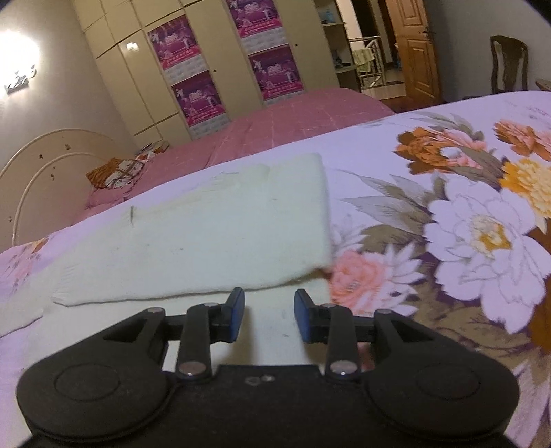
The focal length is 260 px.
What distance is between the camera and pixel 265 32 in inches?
67.84

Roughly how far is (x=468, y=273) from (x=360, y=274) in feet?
0.259

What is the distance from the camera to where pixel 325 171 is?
0.273 m

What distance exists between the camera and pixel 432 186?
0.666ft

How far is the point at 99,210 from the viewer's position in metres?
1.301

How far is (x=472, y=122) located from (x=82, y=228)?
26.81 inches

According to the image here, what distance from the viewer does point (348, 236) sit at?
196mm

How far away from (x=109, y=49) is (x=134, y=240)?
2543mm

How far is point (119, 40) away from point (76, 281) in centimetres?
251.4

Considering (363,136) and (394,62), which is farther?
(394,62)

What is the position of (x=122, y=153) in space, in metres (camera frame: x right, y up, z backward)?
(-1.310, 0.740, -1.933)

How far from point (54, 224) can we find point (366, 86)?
3943mm

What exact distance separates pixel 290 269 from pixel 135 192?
58.34 inches

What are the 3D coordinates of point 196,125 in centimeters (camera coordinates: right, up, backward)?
(-69.3, 104.4, -221.1)

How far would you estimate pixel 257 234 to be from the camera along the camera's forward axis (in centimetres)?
22.6

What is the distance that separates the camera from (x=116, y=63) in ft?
5.512

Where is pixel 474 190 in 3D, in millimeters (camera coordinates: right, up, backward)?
(188, 43, -180)

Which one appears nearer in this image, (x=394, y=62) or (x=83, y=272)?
(x=83, y=272)

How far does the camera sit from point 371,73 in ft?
10.689

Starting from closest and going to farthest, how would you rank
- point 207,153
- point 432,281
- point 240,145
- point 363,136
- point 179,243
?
point 432,281 → point 179,243 → point 363,136 → point 240,145 → point 207,153

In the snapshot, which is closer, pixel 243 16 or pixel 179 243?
pixel 179 243

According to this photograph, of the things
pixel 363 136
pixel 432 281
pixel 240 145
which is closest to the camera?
pixel 432 281

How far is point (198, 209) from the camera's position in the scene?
28.9 cm
